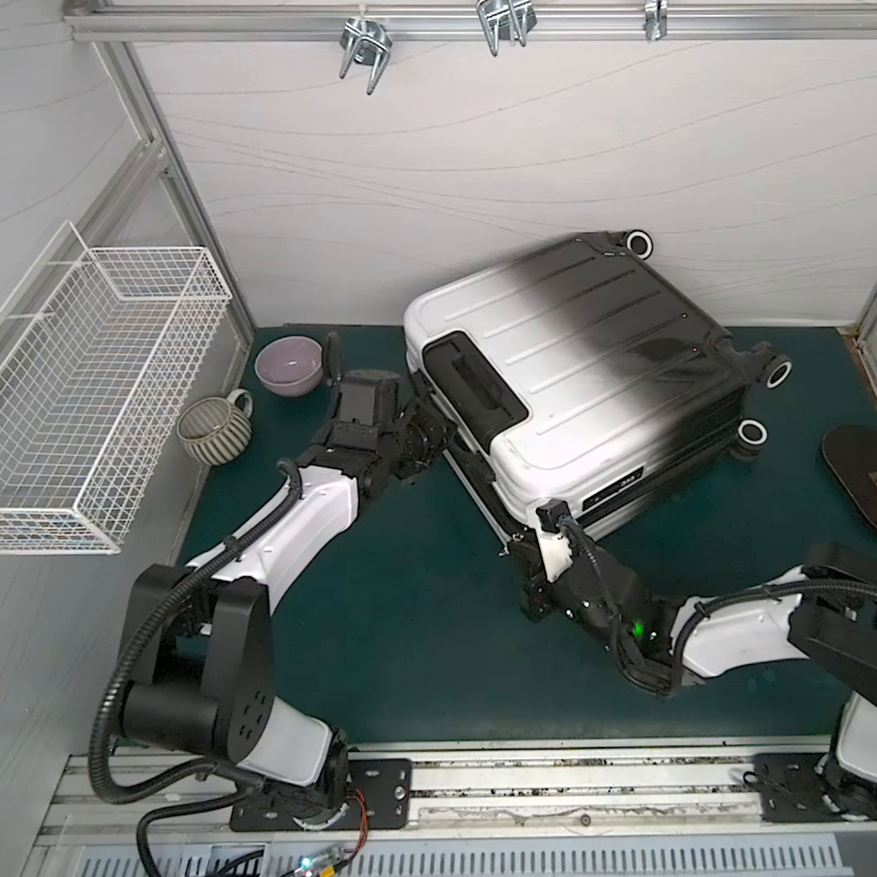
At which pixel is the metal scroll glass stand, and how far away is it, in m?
(860, 473), 1.021 m
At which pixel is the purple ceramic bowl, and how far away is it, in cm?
(287, 365), 113.3 cm
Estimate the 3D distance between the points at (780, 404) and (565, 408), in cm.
33.8
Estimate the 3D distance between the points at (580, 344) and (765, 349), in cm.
26.8
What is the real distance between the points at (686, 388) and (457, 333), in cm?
32.3
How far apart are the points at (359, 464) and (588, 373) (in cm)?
34.4
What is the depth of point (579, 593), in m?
0.662
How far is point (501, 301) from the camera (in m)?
0.955
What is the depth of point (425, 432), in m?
0.804
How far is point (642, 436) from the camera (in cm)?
81.3
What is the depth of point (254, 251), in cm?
112.9
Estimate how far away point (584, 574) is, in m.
0.675
